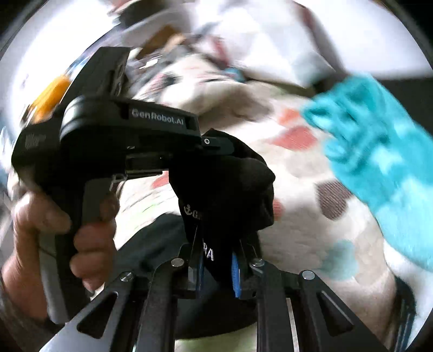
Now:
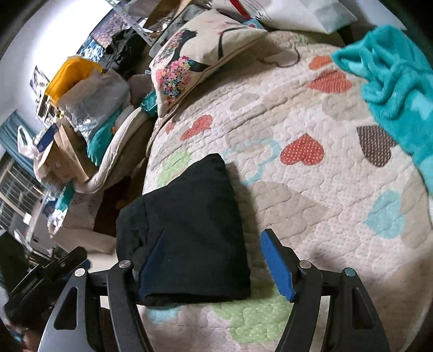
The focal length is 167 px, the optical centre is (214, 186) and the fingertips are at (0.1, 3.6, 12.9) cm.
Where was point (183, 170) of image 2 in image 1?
[152, 218]
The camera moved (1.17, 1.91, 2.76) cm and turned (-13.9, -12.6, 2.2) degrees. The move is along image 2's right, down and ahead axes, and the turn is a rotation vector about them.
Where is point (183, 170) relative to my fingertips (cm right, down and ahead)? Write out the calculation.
Match in image 1: (152, 218)
Lens distortion: too large to triangulate
Depth ≈ 32.6 cm
Right of the camera ≈ -6.2 cm
Down from the camera ≈ -3.2 cm
From the fingertips = (right, down, depth) - fingertips = (-6.2, -3.2, 32.6) - (0.1, 3.6, 12.9) = (-6.3, -6.8, 19.7) cm
Between the fingers? no
